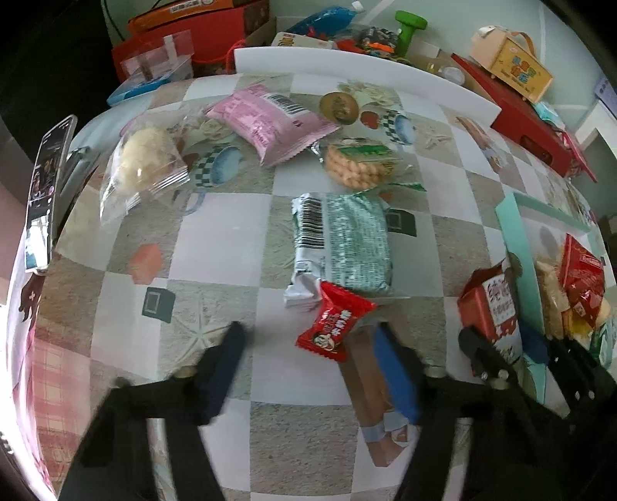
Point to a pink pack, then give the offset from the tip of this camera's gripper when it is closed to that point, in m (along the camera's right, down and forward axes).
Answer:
(266,120), offset (-0.029, -0.138, 0.014)

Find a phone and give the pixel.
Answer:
(46, 192)

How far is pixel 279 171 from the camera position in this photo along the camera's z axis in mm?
168

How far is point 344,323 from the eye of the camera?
4.48 inches

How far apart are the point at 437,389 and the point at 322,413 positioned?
0.074m

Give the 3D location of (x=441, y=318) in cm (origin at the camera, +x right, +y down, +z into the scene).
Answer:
(9.1, 3.6, 13.9)

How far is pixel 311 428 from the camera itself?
0.111 meters

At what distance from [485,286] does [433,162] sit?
0.427 ft

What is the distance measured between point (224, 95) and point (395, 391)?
0.939ft

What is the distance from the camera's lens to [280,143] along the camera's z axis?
150 millimetres

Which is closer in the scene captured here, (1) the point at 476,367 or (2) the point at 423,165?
(1) the point at 476,367

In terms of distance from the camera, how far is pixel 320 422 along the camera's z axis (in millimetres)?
113

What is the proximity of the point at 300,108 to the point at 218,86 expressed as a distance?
0.447 feet

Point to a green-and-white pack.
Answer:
(347, 242)

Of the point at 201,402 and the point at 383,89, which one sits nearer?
the point at 201,402

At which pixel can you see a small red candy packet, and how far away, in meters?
(332, 328), 0.115 meters

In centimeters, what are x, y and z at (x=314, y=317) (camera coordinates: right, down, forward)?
(0.4, 3.0, 13.3)

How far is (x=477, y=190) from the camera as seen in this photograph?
18.5 centimetres

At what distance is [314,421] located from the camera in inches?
4.46

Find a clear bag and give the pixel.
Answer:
(142, 162)

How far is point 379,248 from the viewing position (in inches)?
4.88

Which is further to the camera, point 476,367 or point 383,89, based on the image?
point 383,89

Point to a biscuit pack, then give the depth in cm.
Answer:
(359, 163), 13.8 cm
